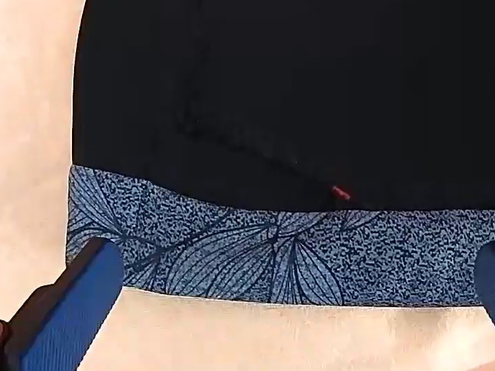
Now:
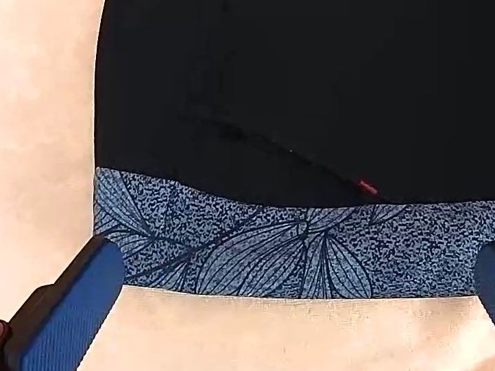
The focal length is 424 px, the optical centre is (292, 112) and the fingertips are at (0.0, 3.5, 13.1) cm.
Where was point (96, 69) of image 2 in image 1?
[75, 68]
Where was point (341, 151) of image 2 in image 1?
[314, 153]
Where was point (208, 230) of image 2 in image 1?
[178, 231]
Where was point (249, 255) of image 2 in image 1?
[218, 257]
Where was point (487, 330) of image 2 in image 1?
[466, 342]
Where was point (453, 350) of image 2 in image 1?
[430, 360]
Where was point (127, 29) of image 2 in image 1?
[109, 28]
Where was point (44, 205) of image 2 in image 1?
[24, 203]
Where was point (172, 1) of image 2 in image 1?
out of view
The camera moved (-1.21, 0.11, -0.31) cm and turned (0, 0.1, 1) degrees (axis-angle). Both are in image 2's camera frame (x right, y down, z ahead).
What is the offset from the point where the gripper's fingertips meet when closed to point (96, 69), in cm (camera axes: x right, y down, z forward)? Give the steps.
Match in image 1: (75, 68)
Lens distortion: too large to triangulate
Depth ≈ 20.1 cm
Right of the camera ≈ -10.1 cm
Down from the camera ≈ -2.2 cm
Offset = (right, down, depth) - fingertips = (-10.1, -2.2, 20.1) - (0.0, 3.5, 13.1) = (-10.1, -5.7, 7.0) cm
Would closing now pinch that exact spot? no
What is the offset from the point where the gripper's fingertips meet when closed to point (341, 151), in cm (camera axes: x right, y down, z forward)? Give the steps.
Match in image 1: (314, 153)
Lens distortion: small
With the camera's turn undone = (314, 153) rotated by (0, -0.1, -1) degrees = (314, 153)
Shift in x = 314 - 341 = -27 px
Pixels from centre = 314 - 292 = 22 px
Depth = (focal length · move right - pixels from centre · move ahead) / shift = (424 · (-1.21) - 22 · (-0.31)) / (-27) = (-513.04 - (-6.82)) / (-27) = -506.22 / (-27) = 18.7 cm
Right of the camera = (x - centre x) · depth / focal length = (341 - 292) · 18.7 / 424 = 2.2 cm
Down from the camera = (y - centre y) · depth / focal length = (151 - 112) · 18.7 / 424 = 1.7 cm
Offset = (right, down, depth) - fingertips = (2.2, 1.7, 18.7) - (0.0, 3.5, 13.1) = (2.2, -1.8, 5.6) cm
Would closing now pinch that exact spot? no
